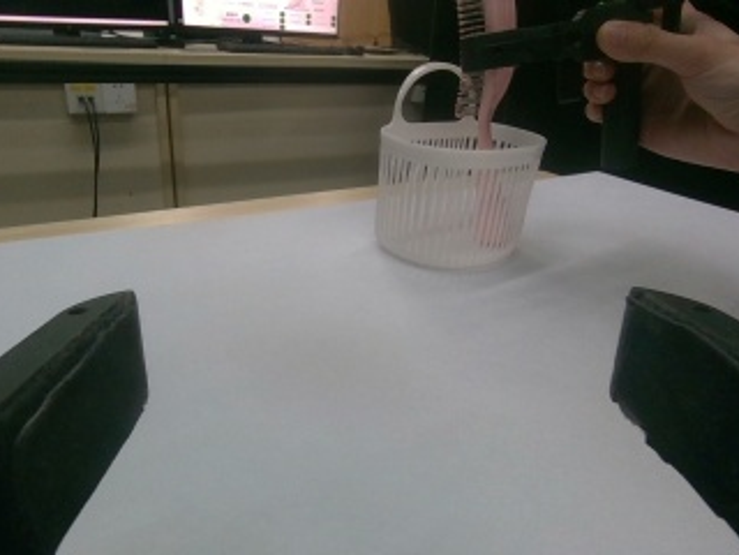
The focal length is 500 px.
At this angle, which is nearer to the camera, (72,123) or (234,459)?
(234,459)

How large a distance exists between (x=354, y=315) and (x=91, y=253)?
8.24 inches

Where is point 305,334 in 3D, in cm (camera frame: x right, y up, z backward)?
(-3.9, -3.4, -30.0)

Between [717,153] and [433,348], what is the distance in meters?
0.228

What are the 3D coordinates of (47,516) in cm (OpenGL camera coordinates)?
(-4.0, -3.0, -5.8)

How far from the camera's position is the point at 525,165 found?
375 mm

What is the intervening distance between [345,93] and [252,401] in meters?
1.605

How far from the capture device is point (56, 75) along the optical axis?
1.128 metres

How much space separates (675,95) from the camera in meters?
0.354

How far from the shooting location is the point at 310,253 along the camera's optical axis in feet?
1.314

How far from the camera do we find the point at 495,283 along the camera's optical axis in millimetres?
386

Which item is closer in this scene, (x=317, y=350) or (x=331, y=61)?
(x=317, y=350)

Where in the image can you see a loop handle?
(423,89)

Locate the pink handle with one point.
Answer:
(488, 109)

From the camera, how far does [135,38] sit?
154.0cm

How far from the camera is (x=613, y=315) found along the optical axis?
358mm

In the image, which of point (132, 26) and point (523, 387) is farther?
point (132, 26)

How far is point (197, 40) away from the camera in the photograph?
165.3cm

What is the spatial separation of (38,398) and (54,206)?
60.60 inches
